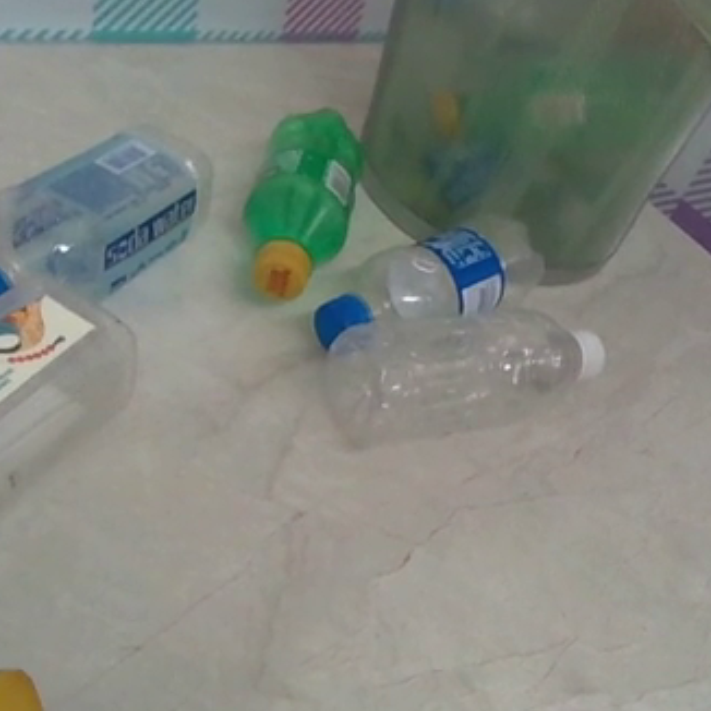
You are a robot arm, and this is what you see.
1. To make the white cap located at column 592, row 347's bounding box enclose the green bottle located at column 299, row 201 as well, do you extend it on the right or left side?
left
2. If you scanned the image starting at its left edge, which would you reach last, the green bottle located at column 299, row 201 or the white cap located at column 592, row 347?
the white cap
